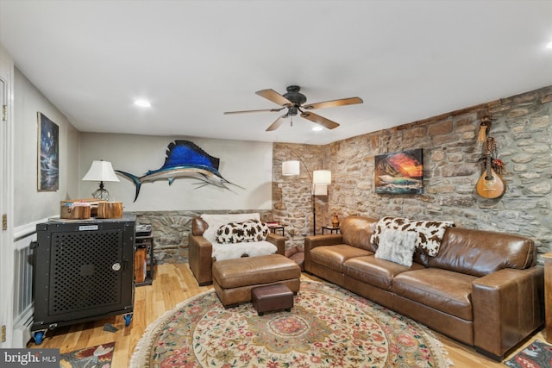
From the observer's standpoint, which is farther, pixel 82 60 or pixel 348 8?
pixel 82 60

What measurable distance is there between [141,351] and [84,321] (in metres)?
0.75

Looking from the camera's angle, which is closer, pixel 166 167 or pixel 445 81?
pixel 445 81

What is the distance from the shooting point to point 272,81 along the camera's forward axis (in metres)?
2.38

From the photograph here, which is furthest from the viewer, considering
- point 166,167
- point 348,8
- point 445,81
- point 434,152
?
point 166,167

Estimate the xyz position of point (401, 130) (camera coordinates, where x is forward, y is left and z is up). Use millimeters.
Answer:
(3953, -1851, 789)

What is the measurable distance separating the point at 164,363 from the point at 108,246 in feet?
3.64

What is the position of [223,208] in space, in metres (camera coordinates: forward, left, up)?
(4.97, 0.97, -0.45)

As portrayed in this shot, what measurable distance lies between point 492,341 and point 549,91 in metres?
2.30

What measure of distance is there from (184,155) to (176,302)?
2508 millimetres

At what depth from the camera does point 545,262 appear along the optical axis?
231 cm

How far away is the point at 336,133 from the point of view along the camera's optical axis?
452 centimetres

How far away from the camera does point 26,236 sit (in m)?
2.21

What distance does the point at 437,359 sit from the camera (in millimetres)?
2062

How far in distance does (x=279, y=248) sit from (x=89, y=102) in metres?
2.96

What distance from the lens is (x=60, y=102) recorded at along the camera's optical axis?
292 cm

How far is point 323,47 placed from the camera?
1.83 metres

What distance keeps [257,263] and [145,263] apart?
5.59 ft

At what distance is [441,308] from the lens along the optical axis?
2359 mm

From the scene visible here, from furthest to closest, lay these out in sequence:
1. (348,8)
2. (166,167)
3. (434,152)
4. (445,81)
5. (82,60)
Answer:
1. (166,167)
2. (434,152)
3. (445,81)
4. (82,60)
5. (348,8)

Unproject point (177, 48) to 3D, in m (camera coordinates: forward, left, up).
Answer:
(1.84, 0.68, 0.93)

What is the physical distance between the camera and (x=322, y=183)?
15.7ft

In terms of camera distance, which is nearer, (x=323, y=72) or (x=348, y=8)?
(x=348, y=8)
